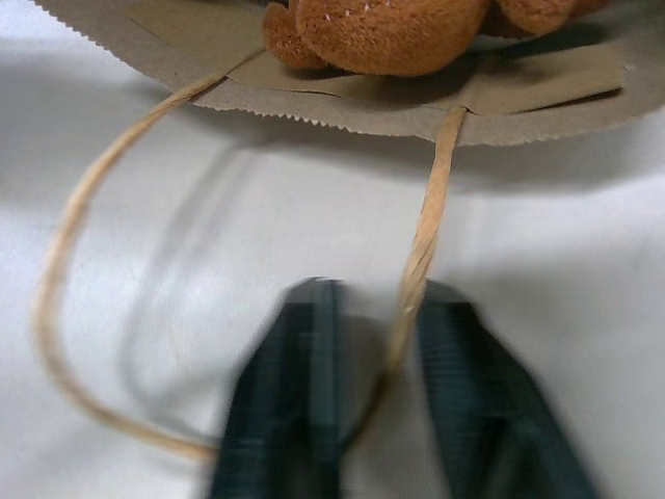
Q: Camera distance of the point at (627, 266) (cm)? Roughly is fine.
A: 11
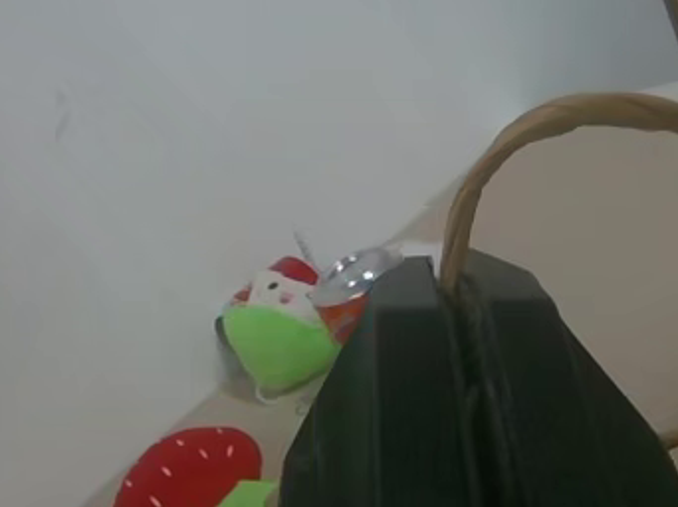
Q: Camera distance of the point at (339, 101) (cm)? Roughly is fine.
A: 78
